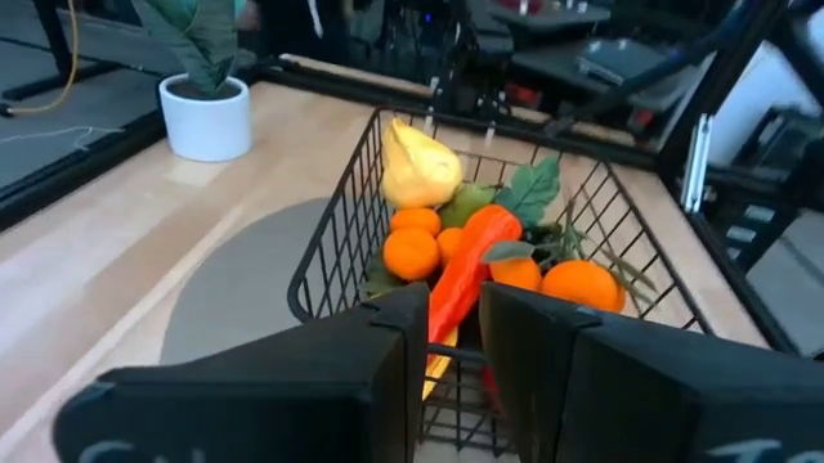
### If a horizontal line sweeps up the photo from its bottom edge, which would it touch first, the yellow pear or the carrot?
The carrot.

### If you crop this photo from the top edge downward, is the carrot the last of the two to be cut away, compared with the yellow pear?
Yes.

